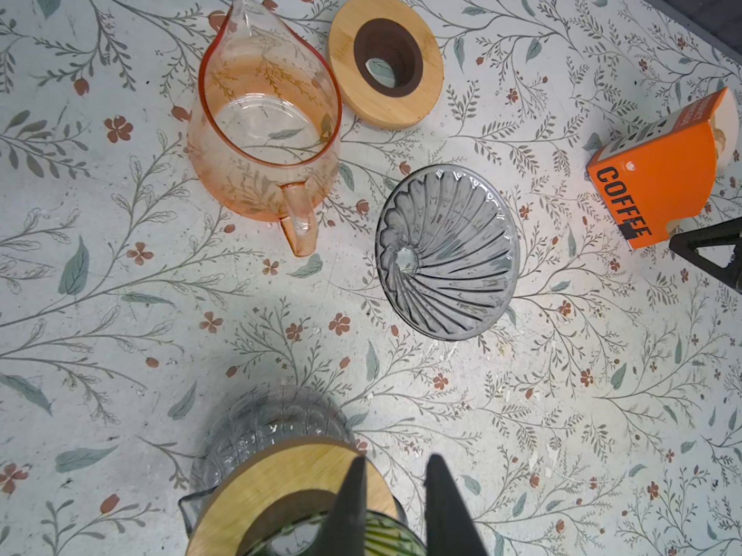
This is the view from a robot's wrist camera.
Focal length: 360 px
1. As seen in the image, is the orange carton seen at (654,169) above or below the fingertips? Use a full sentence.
In the image, the orange carton seen at (654,169) is above the fingertips.
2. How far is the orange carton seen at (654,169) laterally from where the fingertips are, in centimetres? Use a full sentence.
Measured sideways from the fingers, the position of the orange carton seen at (654,169) is 25.9 cm to the right.
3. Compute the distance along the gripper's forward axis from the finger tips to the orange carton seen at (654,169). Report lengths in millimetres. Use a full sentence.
Along where the gripper points, the separation between its tips and the orange carton seen at (654,169) is 292 mm.
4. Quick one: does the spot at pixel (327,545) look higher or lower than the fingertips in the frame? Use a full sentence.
In the frame, the spot at pixel (327,545) appears lower than the fingertips.
